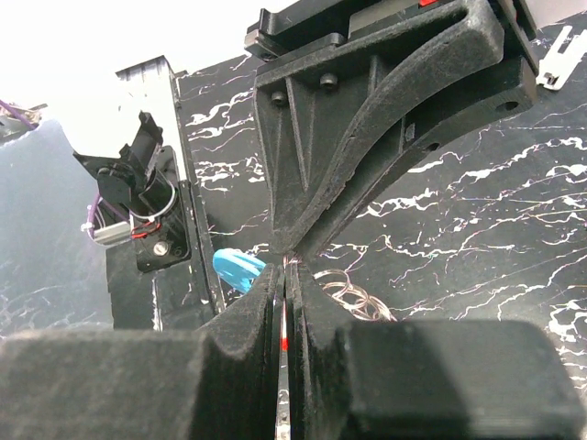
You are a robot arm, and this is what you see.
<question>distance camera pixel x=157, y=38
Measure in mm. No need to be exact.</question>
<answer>625</answer>
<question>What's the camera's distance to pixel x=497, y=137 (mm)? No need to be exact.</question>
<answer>465</answer>
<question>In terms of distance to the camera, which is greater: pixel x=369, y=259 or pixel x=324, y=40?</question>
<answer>pixel x=369, y=259</answer>
